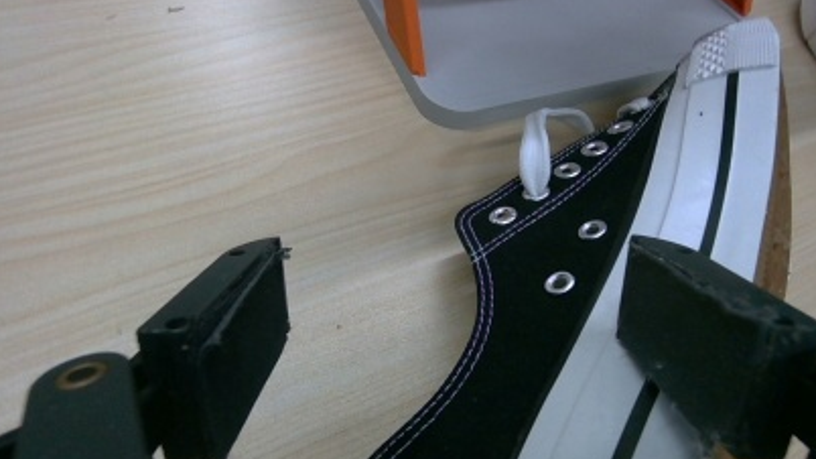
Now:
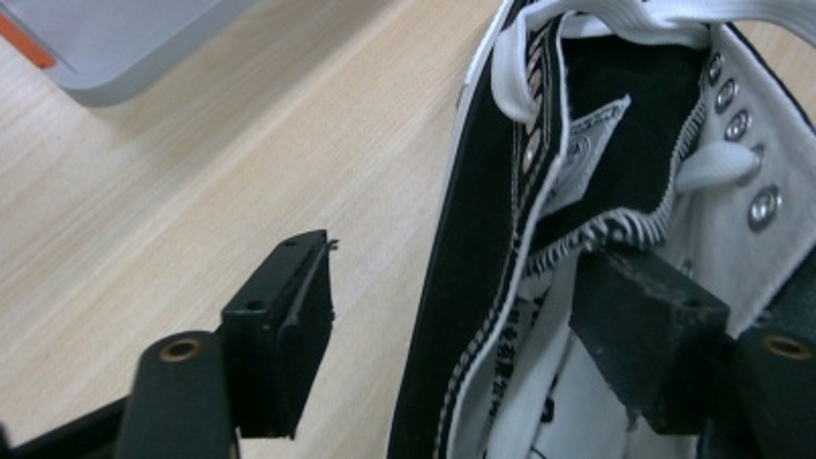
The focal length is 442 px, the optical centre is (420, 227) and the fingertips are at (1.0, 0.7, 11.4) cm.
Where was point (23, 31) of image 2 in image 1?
[420, 37]
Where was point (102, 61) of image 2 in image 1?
[459, 91]
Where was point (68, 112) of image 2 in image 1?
[410, 115]
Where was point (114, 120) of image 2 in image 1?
[447, 142]
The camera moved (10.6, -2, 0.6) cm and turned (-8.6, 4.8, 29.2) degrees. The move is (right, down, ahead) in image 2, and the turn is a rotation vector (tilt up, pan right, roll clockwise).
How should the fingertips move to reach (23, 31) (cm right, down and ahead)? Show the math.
Match in image 1: (420, 37)
Lens distortion: small
Corrected for the turn = (420, 37) rotated by (8.6, -4.8, -29.2) degrees = (264, -11)
Shift in x = 264 − 23 = 241 px
Pixels from centre = 264 − 420 = -156 px
Depth = (focal length × move right − pixels from centre × move ahead) / shift = (442 × 10.6 − (-156) × 0.6) / 241 = (4685.2 − (-93.6)) / 241 = 4778.8 / 241 = 19.8 cm
Right of the camera ≈ -17.9 cm
Down from the camera ≈ -8.9 cm
Offset = (right, down, depth) − fingertips = (-17.9, -8.9, 19.8) − (1.0, 0.7, 11.4) = (-18.9, -9.6, 8.4) cm
Between the fingers? no
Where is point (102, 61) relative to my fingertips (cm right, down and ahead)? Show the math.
Match in image 1: (459, 91)
Lens distortion: small
Corrected for the turn = (459, 91) rotated by (8.6, -4.8, -29.2) degrees = (332, 24)
Shift in x = 332 − 102 = 230 px
Pixels from centre = 332 − 420 = -88 px
Depth = (focal length × move right − pixels from centre × move ahead) / shift = (442 × 10.6 − (-88) × 0.6) / 230 = (4685.2 − (-52.8)) / 230 = 4738 / 230 = 20.6 cm
Right of the camera ≈ -15.0 cm
Down from the camera ≈ -7.8 cm
Offset = (right, down, depth) − fingertips = (-15.0, -7.8, 20.6) − (1.0, 0.7, 11.4) = (-16.0, -8.5, 9.2) cm
Between the fingers? no
